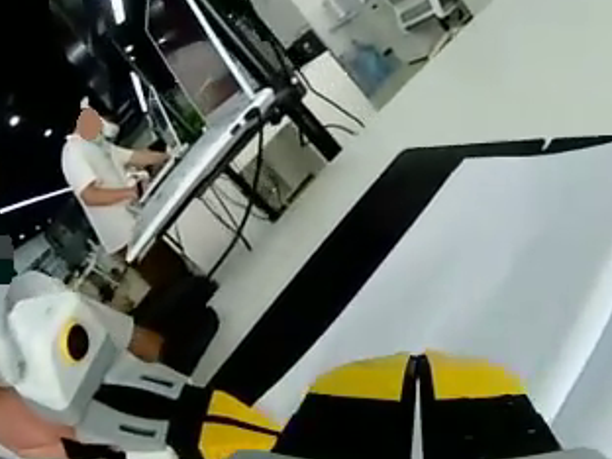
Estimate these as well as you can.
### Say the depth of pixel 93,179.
I'd estimate 193.8cm.

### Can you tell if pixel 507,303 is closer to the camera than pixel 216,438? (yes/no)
yes

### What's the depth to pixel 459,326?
Roughly 19.4cm from the viewpoint.

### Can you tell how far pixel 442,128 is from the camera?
Depth: 38.4cm.

